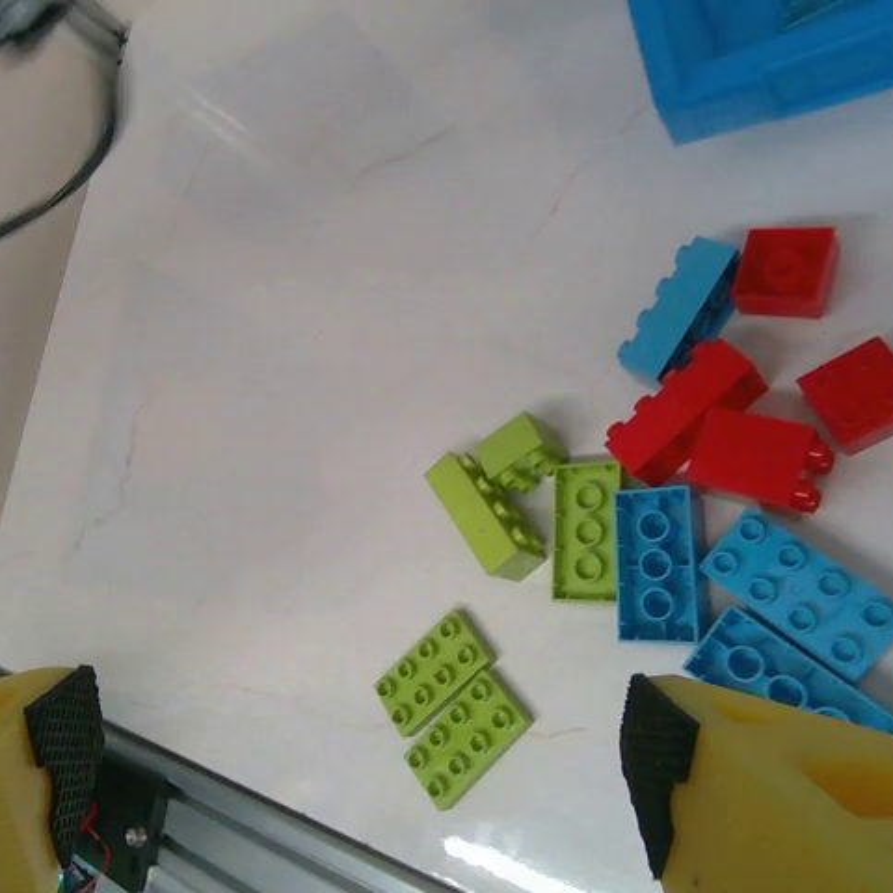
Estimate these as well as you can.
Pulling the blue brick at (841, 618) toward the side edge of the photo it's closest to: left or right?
Right

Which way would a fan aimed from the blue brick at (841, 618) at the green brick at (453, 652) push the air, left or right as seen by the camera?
Left

